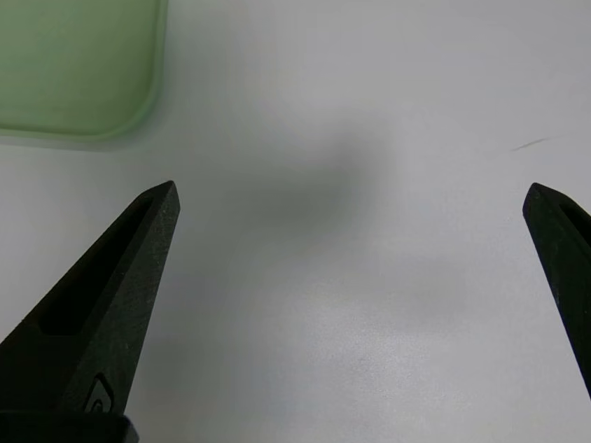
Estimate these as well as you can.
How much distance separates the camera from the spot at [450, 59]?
roughly 9.5 in
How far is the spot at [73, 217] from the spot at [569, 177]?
roughly 10.5 in
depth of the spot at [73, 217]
roughly 9.5 in
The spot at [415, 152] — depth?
roughly 9.5 in
